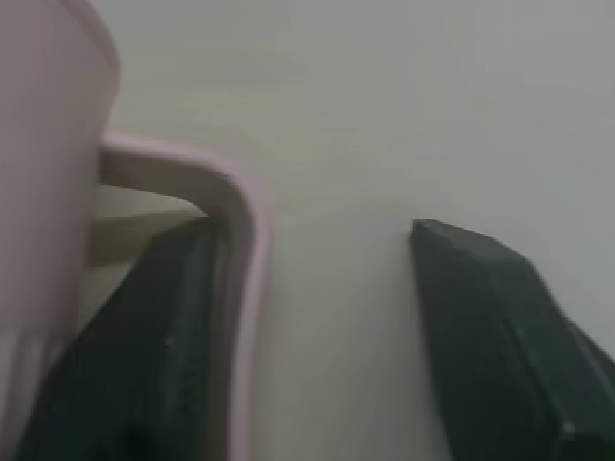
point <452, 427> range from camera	8.5 cm
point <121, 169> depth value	9.3 cm
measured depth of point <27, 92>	7.2 cm
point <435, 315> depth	9.2 cm
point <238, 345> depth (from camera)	9.1 cm
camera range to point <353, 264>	9.7 cm
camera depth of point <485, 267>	7.8 cm
